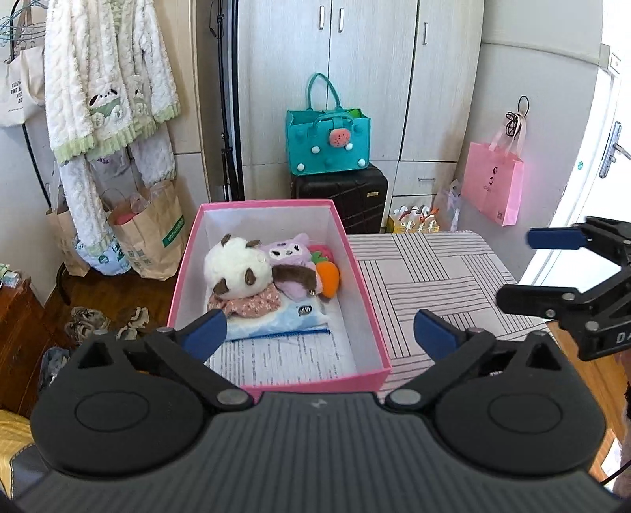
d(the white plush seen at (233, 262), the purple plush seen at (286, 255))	9 cm
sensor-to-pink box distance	46 cm
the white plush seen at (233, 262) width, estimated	8 cm
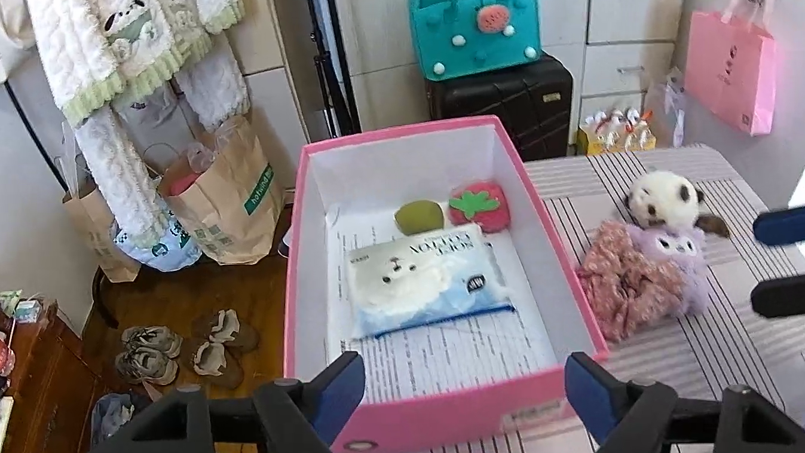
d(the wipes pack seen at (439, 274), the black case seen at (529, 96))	77 cm
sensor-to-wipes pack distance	40 cm
